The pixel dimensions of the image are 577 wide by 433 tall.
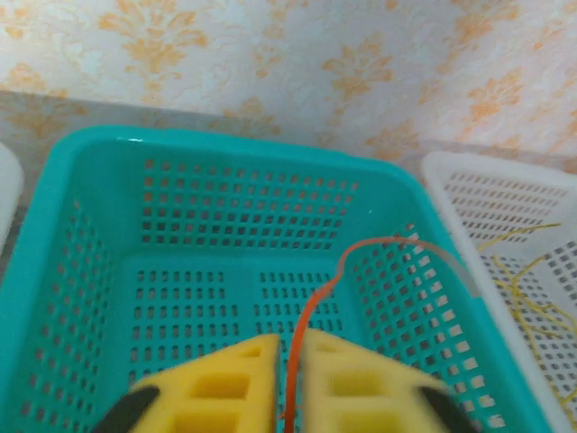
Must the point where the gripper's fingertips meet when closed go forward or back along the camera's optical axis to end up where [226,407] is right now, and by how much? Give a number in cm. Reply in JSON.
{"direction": "back", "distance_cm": 3.6}

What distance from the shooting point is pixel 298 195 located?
285 millimetres

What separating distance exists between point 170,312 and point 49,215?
0.120 m

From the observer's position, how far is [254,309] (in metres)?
0.291

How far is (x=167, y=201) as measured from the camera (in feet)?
0.854

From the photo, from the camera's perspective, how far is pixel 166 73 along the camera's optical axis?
0.756 feet

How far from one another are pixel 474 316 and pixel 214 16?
244mm

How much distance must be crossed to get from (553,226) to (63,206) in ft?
1.617

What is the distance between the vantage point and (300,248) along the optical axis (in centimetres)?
32.3

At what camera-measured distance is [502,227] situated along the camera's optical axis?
1.342 feet

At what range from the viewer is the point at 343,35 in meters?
0.238

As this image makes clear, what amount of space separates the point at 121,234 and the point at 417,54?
256 mm

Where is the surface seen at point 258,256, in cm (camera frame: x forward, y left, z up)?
(31.5, 2.3, -3.5)

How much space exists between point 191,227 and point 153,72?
0.117m

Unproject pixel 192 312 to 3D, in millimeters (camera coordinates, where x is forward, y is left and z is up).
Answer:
(270, 70, -73)

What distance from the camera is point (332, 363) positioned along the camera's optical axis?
0.234ft

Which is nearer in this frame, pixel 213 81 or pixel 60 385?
pixel 60 385

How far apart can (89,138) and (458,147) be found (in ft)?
1.086

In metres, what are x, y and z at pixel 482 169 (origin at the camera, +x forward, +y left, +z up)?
(0.345, -0.195, 0.047)

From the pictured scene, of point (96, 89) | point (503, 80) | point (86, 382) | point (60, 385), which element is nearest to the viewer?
point (60, 385)

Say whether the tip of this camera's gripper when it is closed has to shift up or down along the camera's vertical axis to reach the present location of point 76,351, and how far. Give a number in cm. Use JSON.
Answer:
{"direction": "down", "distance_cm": 3.7}

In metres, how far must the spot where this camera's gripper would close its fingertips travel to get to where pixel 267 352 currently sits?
0.016

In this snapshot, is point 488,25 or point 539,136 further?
point 539,136

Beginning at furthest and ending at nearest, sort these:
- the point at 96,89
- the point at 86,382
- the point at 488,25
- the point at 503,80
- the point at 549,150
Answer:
the point at 549,150, the point at 503,80, the point at 488,25, the point at 96,89, the point at 86,382

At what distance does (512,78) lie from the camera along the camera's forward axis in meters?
0.302

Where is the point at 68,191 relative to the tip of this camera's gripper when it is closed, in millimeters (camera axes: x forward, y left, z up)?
(96, 117, 48)

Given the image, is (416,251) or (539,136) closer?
(416,251)
